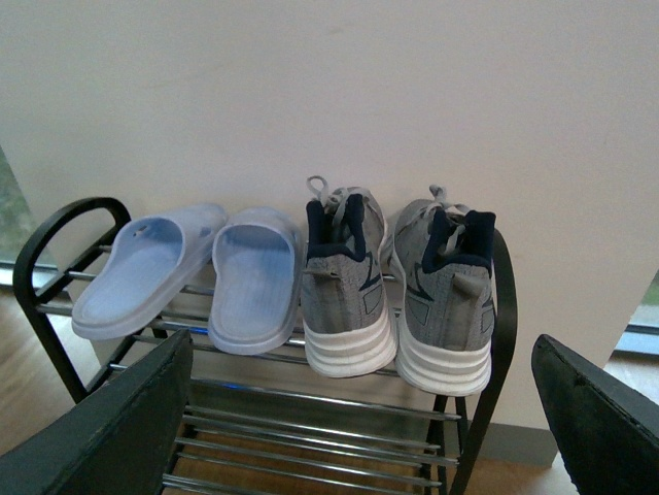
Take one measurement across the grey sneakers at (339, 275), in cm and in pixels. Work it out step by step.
Real span ≈ 6.3 cm
Endpoints: (302, 279), (381, 272)
Apparent span = sqrt((381 - 302)^2 + (279 - 272)^2) = 79 px
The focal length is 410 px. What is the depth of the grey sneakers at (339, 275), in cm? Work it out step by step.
Distance from the camera = focal length * real span / apparent span = 410 * 6.3 / 79 = 32.7 cm
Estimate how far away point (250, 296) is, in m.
0.42
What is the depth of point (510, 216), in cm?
48.3
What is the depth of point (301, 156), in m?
0.48
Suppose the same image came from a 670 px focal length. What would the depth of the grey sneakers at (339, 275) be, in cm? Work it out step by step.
Distance from the camera = focal length * real span / apparent span = 670 * 6.3 / 79 = 53.4 cm
